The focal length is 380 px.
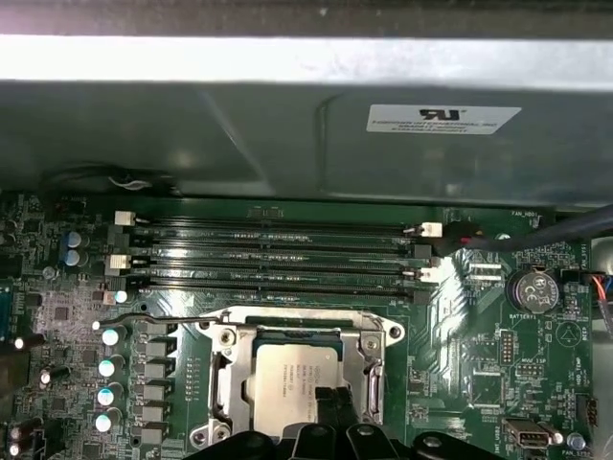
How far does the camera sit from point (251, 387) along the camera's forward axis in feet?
0.586

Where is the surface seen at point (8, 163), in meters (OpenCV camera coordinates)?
(-0.117, -0.028, 0.146)

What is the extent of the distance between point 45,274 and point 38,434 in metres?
0.076

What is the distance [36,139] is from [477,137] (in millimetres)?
131

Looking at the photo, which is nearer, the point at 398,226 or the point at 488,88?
the point at 488,88

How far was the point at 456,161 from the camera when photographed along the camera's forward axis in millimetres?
116

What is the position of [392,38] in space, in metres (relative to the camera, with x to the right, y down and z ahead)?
(0.014, -0.033, 0.064)

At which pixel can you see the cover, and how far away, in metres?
(222, 368), 0.181 metres

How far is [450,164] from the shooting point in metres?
0.120

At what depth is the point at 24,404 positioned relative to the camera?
0.189 metres

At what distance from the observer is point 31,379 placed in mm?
190

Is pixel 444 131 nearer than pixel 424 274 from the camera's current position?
Yes

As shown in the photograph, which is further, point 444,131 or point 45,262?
point 45,262

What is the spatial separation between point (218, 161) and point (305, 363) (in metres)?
0.101

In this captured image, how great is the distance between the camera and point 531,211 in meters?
0.187

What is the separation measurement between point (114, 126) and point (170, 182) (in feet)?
0.255

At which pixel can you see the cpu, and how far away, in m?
(288, 379), 0.177 m

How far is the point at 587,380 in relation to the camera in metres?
0.181

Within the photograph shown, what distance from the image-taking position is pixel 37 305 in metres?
0.191
